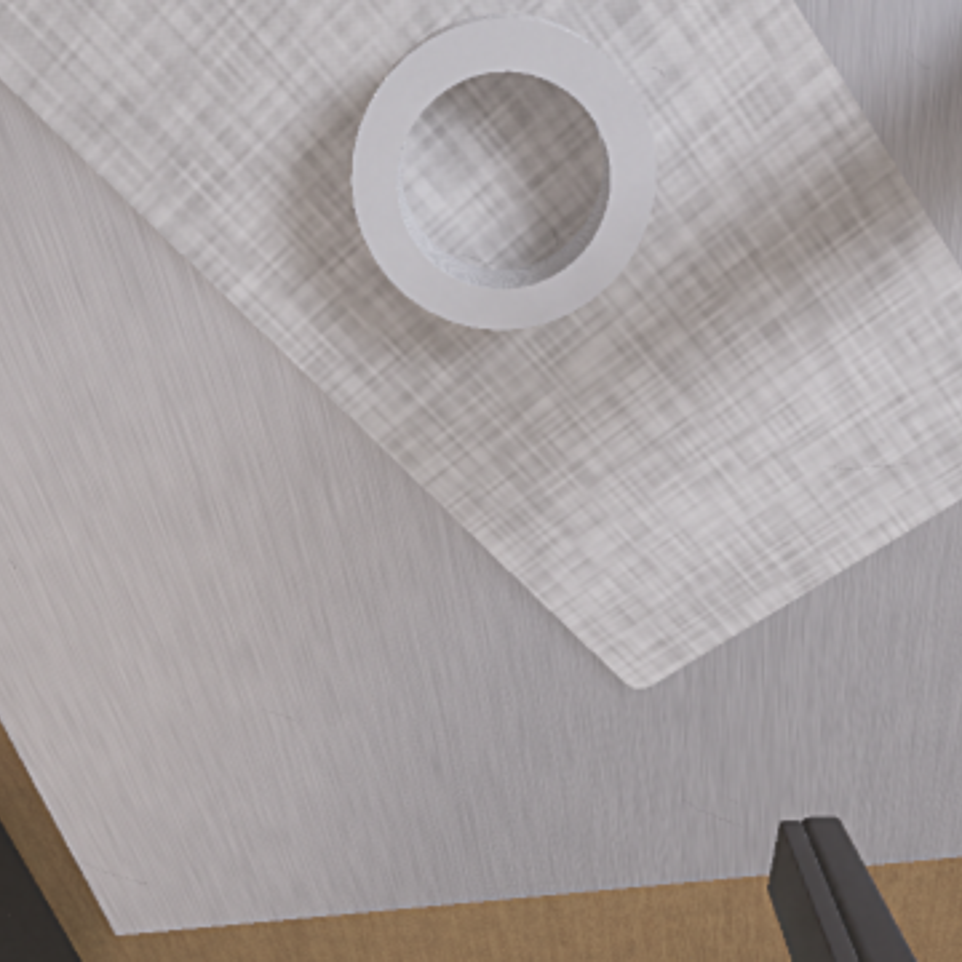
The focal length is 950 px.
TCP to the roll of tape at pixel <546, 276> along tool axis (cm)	28.3
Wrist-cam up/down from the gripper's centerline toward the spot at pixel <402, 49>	up
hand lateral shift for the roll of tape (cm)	4.1 right
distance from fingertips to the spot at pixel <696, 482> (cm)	34.8
